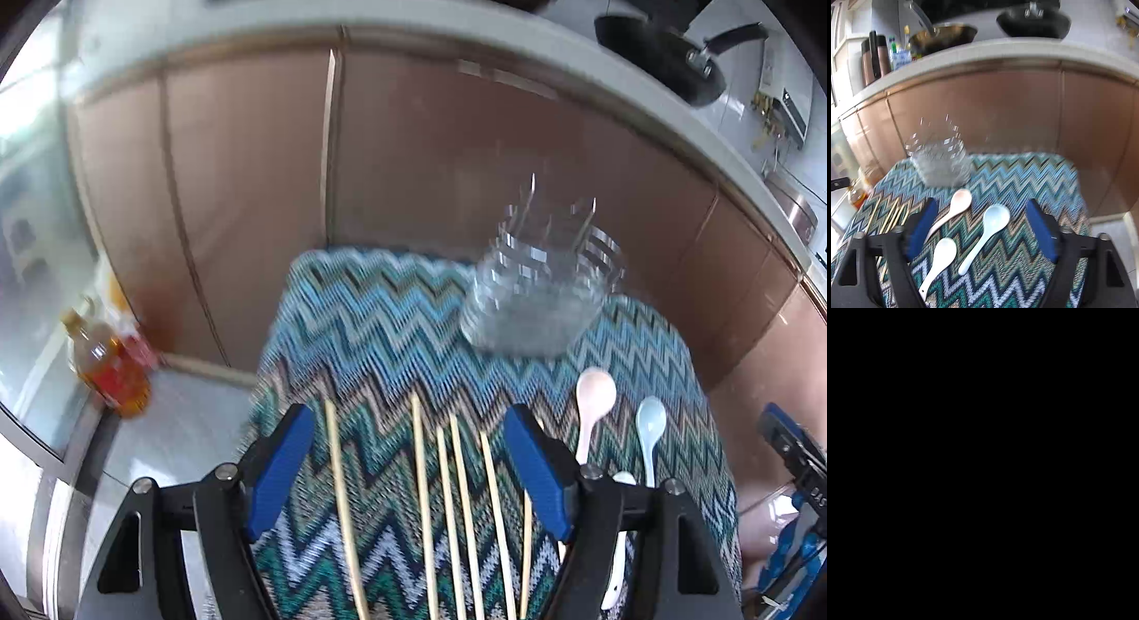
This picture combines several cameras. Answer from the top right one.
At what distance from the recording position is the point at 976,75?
34.3 centimetres

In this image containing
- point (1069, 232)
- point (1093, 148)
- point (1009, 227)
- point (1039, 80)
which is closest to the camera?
point (1069, 232)

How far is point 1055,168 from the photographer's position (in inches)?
13.72

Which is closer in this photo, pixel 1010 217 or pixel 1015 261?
pixel 1015 261

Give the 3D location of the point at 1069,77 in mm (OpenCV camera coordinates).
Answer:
(219, -201, 293)

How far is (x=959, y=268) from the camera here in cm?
18.4

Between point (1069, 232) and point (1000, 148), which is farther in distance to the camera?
point (1000, 148)

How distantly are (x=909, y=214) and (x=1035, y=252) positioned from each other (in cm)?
28.7

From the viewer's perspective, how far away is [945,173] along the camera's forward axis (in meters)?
0.34

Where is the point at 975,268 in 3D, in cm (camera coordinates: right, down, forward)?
(-1.4, 18.6, 18.5)

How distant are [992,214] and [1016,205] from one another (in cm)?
5.7

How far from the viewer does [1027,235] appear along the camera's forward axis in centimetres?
22.7

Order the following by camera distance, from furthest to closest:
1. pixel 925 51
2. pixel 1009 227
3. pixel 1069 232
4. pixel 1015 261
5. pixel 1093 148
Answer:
pixel 925 51, pixel 1093 148, pixel 1009 227, pixel 1015 261, pixel 1069 232

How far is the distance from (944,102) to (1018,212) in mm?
351

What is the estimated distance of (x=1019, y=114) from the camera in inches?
15.05

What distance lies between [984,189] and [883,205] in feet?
0.96

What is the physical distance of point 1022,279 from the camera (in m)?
0.16

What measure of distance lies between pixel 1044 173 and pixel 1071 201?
0.10 meters

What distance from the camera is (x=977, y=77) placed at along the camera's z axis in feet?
1.13

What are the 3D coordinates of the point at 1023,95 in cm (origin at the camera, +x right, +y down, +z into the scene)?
(10.0, -15.2, 35.3)

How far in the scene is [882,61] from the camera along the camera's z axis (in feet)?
1.38

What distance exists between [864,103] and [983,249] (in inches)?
27.01

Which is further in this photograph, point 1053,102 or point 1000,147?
point 1000,147
